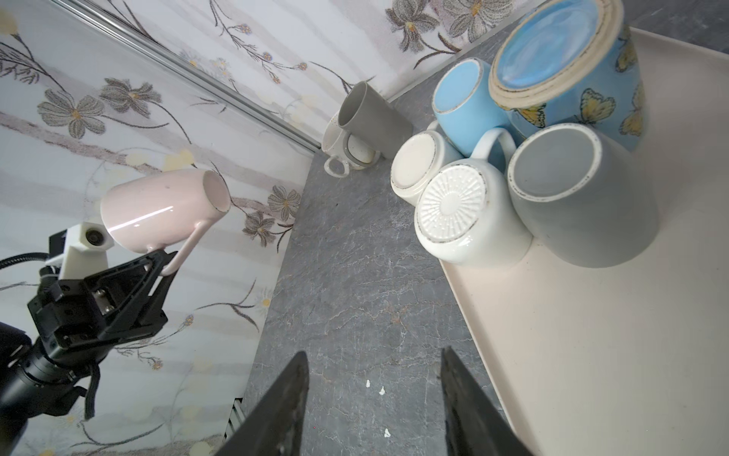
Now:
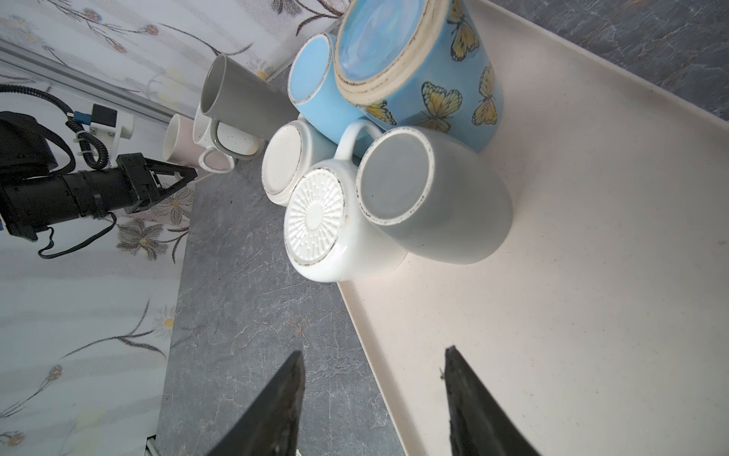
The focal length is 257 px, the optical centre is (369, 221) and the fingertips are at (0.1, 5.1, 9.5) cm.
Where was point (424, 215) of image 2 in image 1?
[583, 196]
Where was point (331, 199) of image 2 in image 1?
[470, 189]
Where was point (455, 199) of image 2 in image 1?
[614, 188]
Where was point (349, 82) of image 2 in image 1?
[509, 90]
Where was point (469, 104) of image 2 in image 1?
[620, 113]
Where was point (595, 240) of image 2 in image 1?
out of view
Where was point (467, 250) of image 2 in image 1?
[610, 245]
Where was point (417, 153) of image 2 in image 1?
[580, 143]
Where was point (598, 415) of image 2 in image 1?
out of view
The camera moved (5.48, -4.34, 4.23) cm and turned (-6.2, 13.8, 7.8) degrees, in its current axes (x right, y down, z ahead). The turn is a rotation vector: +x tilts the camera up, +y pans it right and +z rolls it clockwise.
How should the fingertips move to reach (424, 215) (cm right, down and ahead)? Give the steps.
In image 1: (583, 196)
Lens distortion: small
Corrected for the turn = (583, 196) rotated by (6.2, -13.8, -7.8) degrees = (491, 152)
Shift in x = 491 - 424 = 67 px
Pixels from centre = 491 - 369 = 122 px
Depth = (focal length * move right - pixels from centre * move ahead) / shift = (257 * 5.48 - 122 * 4.23) / 67 = (1408.36 - 516.06) / 67 = 892.3 / 67 = 13.3 cm
Right of the camera = (x - centre x) * depth / focal length = (424 - 369) * 13.3 / 257 = 2.8 cm
Down from the camera = (y - centre y) * depth / focal length = (215 - 221) * 13.3 / 257 = -0.3 cm
Offset = (right, down, depth) - fingertips = (2.8, -0.3, 13.3) - (0.1, 5.1, 9.5) = (2.7, -5.4, 3.8) cm
Between the fingers? no
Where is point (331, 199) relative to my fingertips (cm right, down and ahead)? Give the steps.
In image 1: (470, 189)
Lens distortion: small
Corrected for the turn = (470, 189) rotated by (6.2, -13.8, -7.8) degrees = (398, 154)
Shift in x = 398 - 331 = 67 px
Pixels from centre = 398 - 369 = 29 px
Depth = (focal length * move right - pixels from centre * move ahead) / shift = (257 * 5.48 - 29 * 4.23) / 67 = (1408.36 - 122.67) / 67 = 1285.69 / 67 = 19.2 cm
Right of the camera: about -2.9 cm
Down from the camera: about -1.5 cm
Offset = (right, down, depth) - fingertips = (-2.9, -1.5, 19.2) - (0.1, 5.1, 9.5) = (-3.0, -6.6, 9.7) cm
Between the fingers? no
